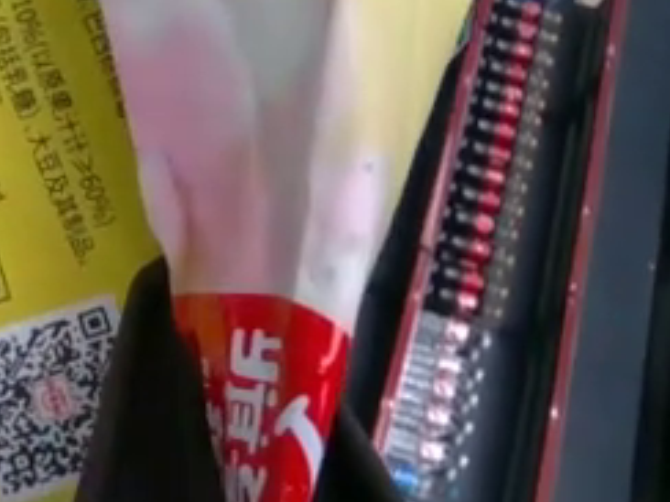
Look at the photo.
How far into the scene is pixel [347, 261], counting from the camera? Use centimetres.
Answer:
Around 6.8cm.
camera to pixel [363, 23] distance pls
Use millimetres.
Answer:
The depth is 71mm.
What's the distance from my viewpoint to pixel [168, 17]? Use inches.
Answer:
Maybe 3.0in.
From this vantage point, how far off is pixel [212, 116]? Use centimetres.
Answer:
About 7.3cm from the camera.
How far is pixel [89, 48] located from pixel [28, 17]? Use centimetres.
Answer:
I get 0.9cm.
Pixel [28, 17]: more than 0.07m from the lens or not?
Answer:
Yes.
